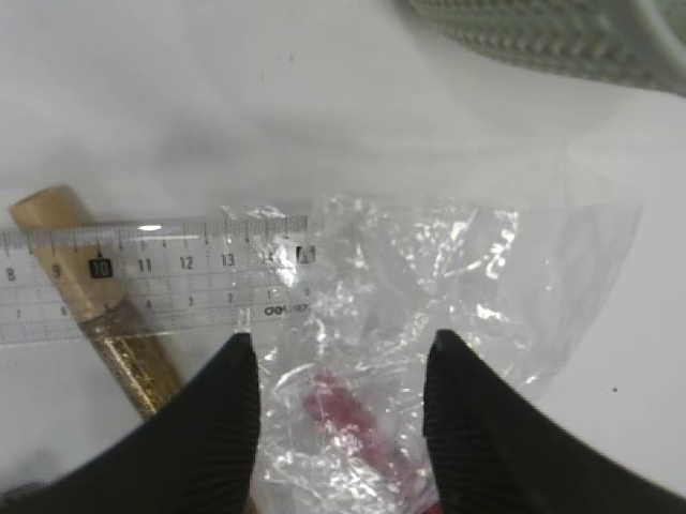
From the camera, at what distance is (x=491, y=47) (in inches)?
4.19

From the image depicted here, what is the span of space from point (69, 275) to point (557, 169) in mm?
153

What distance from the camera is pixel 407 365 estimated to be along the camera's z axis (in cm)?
18.6

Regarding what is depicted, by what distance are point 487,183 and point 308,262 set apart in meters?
0.072

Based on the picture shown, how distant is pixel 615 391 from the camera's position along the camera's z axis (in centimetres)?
22.6

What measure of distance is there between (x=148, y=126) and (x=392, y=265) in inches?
3.30

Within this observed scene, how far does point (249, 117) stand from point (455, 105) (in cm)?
6.3

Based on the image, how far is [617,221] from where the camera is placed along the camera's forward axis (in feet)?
0.646

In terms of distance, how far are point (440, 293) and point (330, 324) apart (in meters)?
0.040

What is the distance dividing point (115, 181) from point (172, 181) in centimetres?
1.4

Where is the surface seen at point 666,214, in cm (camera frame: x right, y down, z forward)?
(12.3, -0.9, 20.3)

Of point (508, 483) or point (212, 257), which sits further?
point (212, 257)

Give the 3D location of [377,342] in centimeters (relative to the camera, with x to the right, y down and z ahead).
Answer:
(1.1, 3.6, 17.9)

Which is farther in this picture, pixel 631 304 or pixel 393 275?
pixel 631 304

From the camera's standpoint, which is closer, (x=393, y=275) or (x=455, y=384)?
(x=455, y=384)

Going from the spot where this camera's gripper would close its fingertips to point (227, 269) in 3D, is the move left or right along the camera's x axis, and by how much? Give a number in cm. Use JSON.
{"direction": "left", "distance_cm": 2.9}

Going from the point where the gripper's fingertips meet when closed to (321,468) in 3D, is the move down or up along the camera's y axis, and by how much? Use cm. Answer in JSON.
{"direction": "down", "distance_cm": 5.4}

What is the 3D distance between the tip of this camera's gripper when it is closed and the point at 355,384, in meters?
0.063

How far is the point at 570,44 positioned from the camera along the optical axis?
8.1 cm

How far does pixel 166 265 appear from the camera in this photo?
0.435 feet

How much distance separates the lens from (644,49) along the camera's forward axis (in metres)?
0.069

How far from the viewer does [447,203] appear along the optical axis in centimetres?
17.1

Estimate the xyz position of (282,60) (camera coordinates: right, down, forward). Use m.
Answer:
(-0.017, -0.047, 0.142)

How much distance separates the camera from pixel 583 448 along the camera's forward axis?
0.243 ft

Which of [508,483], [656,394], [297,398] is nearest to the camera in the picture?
[508,483]

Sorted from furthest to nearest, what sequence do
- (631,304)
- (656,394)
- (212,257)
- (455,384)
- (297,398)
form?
(656,394) → (631,304) → (297,398) → (212,257) → (455,384)

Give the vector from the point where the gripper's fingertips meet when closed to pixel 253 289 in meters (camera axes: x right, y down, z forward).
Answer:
(-0.023, -0.012, 0.015)
